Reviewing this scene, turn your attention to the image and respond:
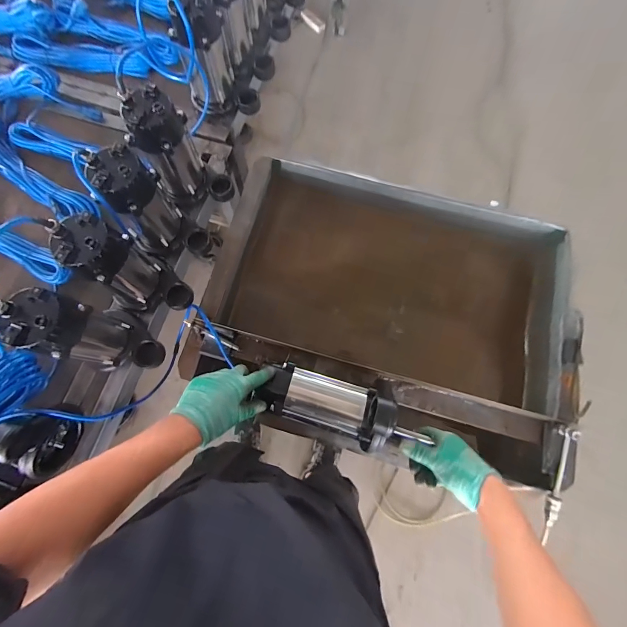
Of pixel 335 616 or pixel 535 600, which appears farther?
pixel 535 600

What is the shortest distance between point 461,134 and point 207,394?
6.494 ft

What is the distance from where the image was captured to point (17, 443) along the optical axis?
482 millimetres

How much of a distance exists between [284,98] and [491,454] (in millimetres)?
1716

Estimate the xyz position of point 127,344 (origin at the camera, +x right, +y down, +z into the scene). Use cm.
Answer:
(-35.8, 5.8, 62.6)

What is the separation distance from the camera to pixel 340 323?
2.874 ft

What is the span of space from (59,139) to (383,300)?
34.81 inches

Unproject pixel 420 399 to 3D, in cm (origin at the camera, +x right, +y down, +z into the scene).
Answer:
(20.5, 16.4, 67.1)

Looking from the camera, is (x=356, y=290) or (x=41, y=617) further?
(x=356, y=290)

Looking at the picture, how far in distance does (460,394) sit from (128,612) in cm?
61.6

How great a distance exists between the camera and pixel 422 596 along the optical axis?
123.7cm

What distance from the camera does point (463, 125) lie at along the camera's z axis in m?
1.836

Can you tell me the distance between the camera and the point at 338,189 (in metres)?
0.807

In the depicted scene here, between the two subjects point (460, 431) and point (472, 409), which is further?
point (460, 431)

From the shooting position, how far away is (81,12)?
76.1 centimetres

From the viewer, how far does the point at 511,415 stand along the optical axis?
0.666m

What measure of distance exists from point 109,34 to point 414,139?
151.7 centimetres

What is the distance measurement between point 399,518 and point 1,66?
1.896 m

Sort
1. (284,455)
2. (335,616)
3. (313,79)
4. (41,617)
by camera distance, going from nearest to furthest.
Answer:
(41,617) → (335,616) → (284,455) → (313,79)

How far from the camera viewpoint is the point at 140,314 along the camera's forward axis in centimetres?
66.4

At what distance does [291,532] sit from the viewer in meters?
0.343

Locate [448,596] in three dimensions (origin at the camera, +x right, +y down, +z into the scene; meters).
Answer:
(0.452, 0.954, 1.213)

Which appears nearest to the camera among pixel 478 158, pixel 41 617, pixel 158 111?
pixel 41 617
